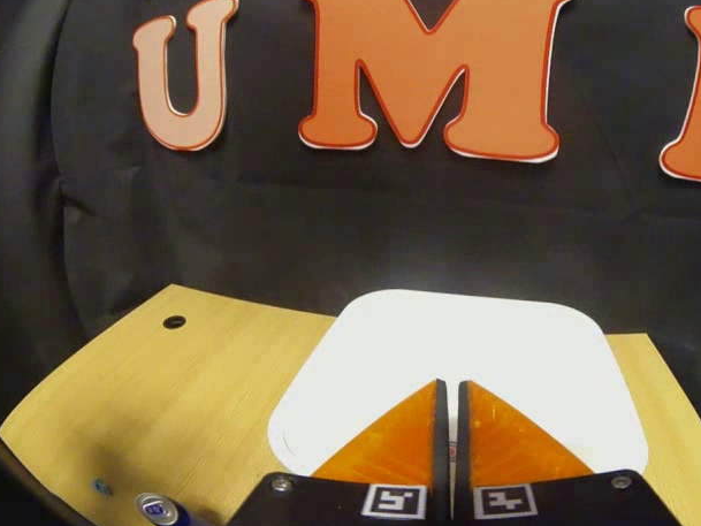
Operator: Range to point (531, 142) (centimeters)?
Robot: Depth: 36.4 cm.
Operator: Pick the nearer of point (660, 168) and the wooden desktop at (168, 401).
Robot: Point (660, 168).
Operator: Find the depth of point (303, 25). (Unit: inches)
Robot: Around 15.1 in.
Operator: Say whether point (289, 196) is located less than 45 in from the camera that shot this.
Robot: yes
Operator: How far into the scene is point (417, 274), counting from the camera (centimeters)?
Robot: It's roughly 55.5 cm from the lens.
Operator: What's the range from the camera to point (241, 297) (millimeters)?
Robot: It's 783 mm away.
